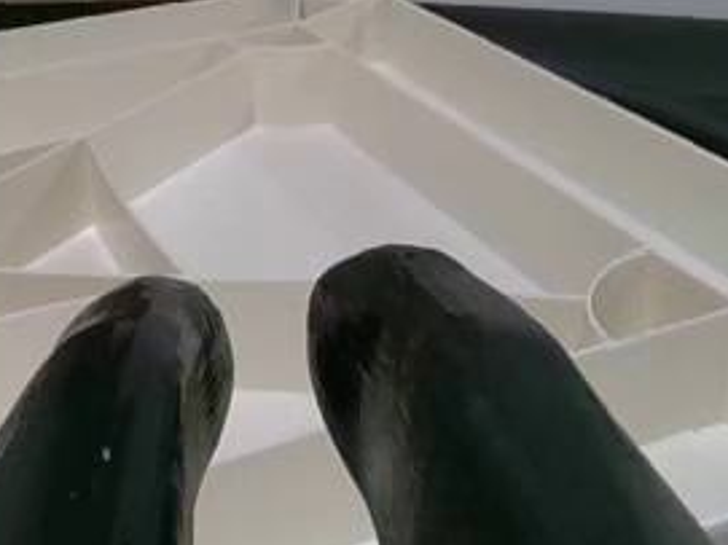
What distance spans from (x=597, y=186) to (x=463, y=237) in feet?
0.132

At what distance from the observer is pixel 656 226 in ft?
0.973

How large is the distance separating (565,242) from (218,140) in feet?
0.500

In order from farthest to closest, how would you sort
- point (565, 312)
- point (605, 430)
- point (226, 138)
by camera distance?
point (226, 138)
point (565, 312)
point (605, 430)

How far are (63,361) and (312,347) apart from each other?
0.030 m

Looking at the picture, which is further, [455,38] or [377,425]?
[455,38]

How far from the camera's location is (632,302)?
275 mm

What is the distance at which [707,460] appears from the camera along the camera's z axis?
23.1 centimetres

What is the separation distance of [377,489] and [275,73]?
354 millimetres

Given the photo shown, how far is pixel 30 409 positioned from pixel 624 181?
26.1 centimetres

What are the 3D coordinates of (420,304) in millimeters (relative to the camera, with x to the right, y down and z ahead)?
(4, 2, 86)

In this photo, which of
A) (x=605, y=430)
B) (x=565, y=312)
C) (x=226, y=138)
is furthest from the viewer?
(x=226, y=138)

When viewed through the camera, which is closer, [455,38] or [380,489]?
[380,489]

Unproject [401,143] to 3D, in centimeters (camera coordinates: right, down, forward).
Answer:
(1.2, -4.4, 37.3)

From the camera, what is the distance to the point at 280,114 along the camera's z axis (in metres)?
0.431

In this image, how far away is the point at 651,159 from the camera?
30.7cm

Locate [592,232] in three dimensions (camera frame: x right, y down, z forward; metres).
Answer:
(0.056, -0.011, 0.288)

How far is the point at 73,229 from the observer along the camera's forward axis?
31.7 cm

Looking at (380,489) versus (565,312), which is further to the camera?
(565,312)

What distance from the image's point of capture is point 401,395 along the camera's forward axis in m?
0.081

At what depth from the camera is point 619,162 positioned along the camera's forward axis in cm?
32.0

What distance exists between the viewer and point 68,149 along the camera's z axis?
1.029 ft

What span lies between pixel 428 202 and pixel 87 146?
0.109m
